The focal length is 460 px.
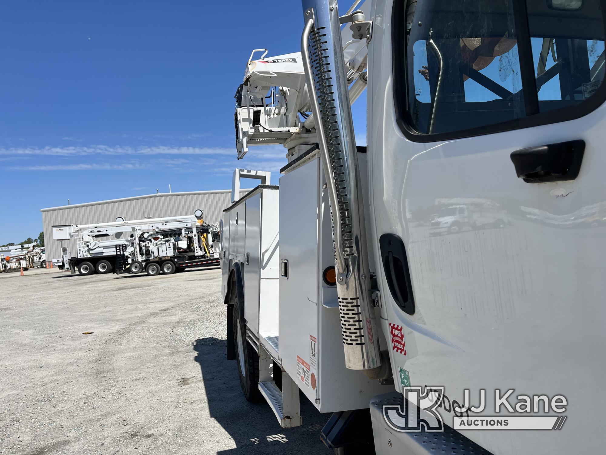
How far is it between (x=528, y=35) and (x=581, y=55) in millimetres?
161

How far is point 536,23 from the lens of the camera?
136cm

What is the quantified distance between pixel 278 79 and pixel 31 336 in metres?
8.26

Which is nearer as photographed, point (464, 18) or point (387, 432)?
point (464, 18)

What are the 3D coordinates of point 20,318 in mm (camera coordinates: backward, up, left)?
(-12219, -2430, 7574)

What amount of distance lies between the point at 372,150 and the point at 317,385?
1201mm

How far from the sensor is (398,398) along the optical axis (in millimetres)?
2027

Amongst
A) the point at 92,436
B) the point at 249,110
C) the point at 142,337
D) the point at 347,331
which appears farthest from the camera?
the point at 142,337

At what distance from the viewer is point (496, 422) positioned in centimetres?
144

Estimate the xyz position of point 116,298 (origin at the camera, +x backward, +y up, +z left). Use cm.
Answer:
(-1526, -237, 623)

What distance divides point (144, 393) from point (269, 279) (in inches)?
111

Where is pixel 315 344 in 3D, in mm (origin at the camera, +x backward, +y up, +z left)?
(-2379, -607, -64)

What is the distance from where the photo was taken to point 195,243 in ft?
82.0

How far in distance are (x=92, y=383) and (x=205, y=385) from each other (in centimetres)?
162

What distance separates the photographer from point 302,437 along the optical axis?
4.11 metres

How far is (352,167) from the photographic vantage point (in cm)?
201

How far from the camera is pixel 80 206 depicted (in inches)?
1736

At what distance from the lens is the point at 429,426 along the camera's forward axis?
5.71ft

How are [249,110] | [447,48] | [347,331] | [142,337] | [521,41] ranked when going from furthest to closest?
[142,337]
[249,110]
[347,331]
[447,48]
[521,41]

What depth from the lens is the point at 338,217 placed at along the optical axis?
201cm

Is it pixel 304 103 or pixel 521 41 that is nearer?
pixel 521 41

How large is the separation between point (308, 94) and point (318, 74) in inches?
4.0
